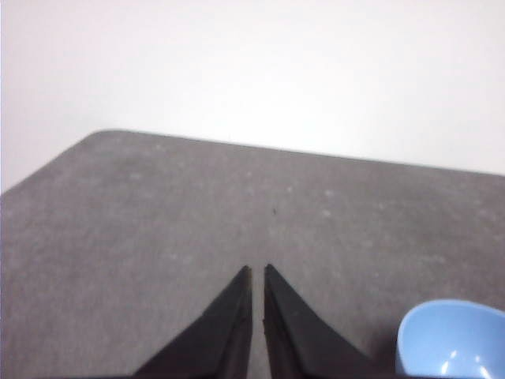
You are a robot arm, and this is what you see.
Looking at the gripper, is the blue bowl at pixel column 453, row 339 off to its left or its right? Tell me briefly. Right, I think.
How much reach is still needed along the approach axis to get level with the blue bowl in meters? Tell me briefly. Approximately 0.126 metres.
Up or down relative to the camera picture to get the arm pointing at the blue bowl? Tell me briefly. In the picture, down.
